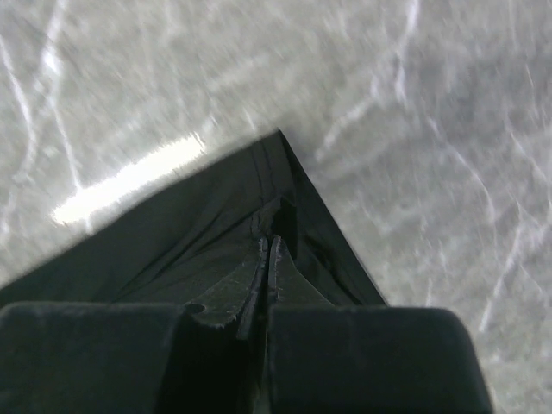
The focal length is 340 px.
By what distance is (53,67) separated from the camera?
0.209m

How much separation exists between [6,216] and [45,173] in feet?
0.142

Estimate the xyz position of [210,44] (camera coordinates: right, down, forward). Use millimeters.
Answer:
(-44, -98, 205)

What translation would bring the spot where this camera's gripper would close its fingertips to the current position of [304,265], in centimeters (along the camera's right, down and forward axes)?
(2.0, 2.3, 8.3)

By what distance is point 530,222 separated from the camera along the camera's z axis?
22.8cm

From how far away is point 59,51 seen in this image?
207 mm

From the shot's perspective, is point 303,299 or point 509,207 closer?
point 303,299

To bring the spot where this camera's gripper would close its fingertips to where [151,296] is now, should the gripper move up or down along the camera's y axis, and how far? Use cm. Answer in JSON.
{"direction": "down", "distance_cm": 4.6}

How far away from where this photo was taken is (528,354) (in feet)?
0.818

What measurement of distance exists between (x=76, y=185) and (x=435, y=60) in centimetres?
24.4

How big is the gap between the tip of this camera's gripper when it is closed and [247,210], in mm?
81

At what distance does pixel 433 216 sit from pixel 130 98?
21.1 cm

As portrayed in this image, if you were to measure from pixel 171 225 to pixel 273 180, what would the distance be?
7.6 centimetres

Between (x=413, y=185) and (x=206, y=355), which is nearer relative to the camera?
(x=206, y=355)

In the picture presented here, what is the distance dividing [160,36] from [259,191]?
112mm

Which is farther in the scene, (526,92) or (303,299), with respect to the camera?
(526,92)

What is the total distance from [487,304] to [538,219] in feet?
0.225

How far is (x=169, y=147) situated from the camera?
0.718 ft

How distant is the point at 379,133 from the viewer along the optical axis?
21.6 centimetres

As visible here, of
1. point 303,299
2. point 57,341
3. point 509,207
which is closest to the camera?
point 57,341

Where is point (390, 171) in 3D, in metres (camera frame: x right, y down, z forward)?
(0.070, -0.022, 0.221)

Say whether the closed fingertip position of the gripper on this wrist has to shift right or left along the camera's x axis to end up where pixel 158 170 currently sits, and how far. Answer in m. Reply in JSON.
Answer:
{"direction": "left", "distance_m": 0.076}

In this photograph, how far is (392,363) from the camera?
30mm

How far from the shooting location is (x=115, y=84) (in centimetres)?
21.1

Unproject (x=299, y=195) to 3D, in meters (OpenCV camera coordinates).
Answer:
(0.011, -0.006, 0.224)

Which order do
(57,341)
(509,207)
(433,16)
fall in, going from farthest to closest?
(509,207) → (433,16) → (57,341)

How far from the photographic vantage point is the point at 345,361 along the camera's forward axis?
3.1 cm
